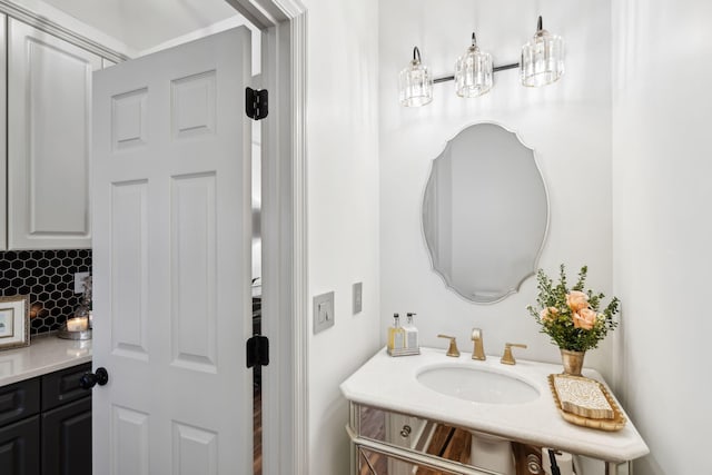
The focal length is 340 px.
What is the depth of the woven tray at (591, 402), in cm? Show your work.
Edge pixels: (549, 375), (624, 426)
True size: about 24.1 cm
Size in the image = sqrt((624 - 549)^2 + (426 - 375)^2) = 91 px
Distance = focal length * true size / size in the image = 340 * 24.1 / 91 = 90.0 cm
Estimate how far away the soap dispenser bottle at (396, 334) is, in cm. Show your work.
Edge pixels: (396, 312), (395, 355)
True size: about 18.4 cm
Size in the image = sqrt((396 - 395)^2 + (355 - 312)^2) = 43 px
Distance = focal length * true size / size in the image = 340 * 18.4 / 43 = 145.5 cm
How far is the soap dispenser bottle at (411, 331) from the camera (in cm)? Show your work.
Edge pixels: (410, 312), (412, 355)
True size: about 18.5 cm
Size in the image = sqrt((412 - 410)^2 + (355 - 312)^2) = 43 px
Distance = focal length * true size / size in the image = 340 * 18.5 / 43 = 146.3 cm
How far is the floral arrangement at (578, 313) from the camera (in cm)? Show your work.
Edge pixels: (526, 308), (619, 308)
True size: about 31.7 cm
Size in the image = 619 - 526 = 93 px
Distance = focal length * true size / size in the image = 340 * 31.7 / 93 = 115.9 cm
